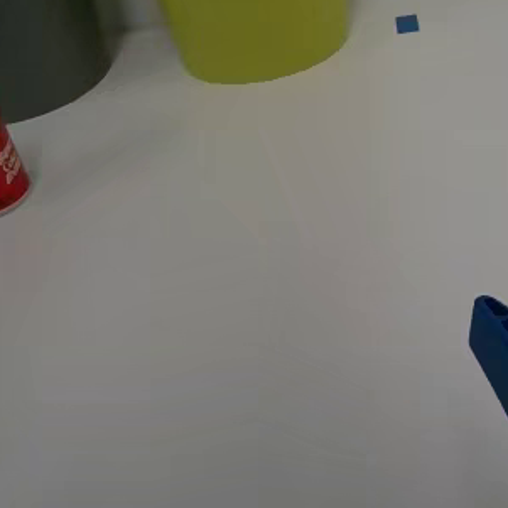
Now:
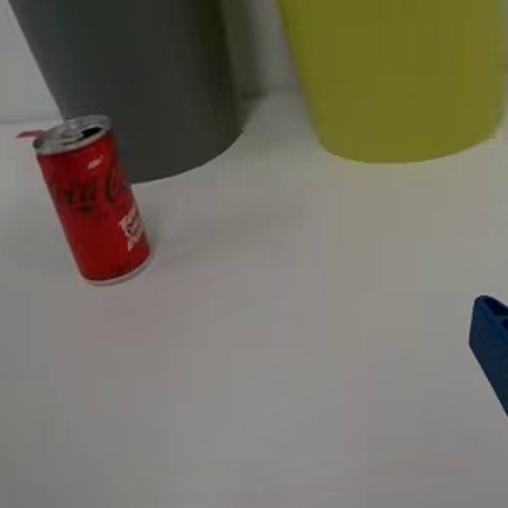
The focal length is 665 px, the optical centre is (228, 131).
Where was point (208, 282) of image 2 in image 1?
[87, 205]
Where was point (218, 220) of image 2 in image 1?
[93, 149]
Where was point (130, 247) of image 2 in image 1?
[9, 180]
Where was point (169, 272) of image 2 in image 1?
[49, 200]
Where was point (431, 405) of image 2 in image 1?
[284, 281]
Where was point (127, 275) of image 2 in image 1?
[8, 208]
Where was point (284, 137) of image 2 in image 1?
[152, 68]
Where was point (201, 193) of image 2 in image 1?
[75, 126]
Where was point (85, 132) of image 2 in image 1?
out of view
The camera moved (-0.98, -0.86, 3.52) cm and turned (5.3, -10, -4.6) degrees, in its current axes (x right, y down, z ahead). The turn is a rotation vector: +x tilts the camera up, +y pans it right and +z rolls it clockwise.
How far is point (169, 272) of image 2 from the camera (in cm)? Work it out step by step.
In image 1: (49, 200)
Lens distortion: small
Without the rotation = (49, 200) rotated by (-5.3, 10, 4.6) degrees = (160, 250)
Shift in y = 250 - 272 = -22 px
Pixels from centre = 250 - 131 = 119 px
Depth = (focal length * move down - pixels from centre * move ahead) / shift = (665 * (-0.86) - 119 * 3.52) / (-22) = (-571.9 - 418.88) / (-22) = -990.78 / (-22) = 45.0 cm
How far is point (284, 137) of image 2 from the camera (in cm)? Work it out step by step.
In image 1: (152, 68)
Lens distortion: small
Without the rotation = (152, 68) rotated by (-5.3, 10, 4.6) degrees = (271, 129)
Shift in x = 271 - 284 = -13 px
Pixels from centre = 271 - 228 = 43 px
Depth = (focal length * move right - pixels from centre * move ahead) / shift = (665 * (-0.98) - 43 * 3.52) / (-13) = (-651.7 - 151.36) / (-13) = -803.06 / (-13) = 61.8 cm
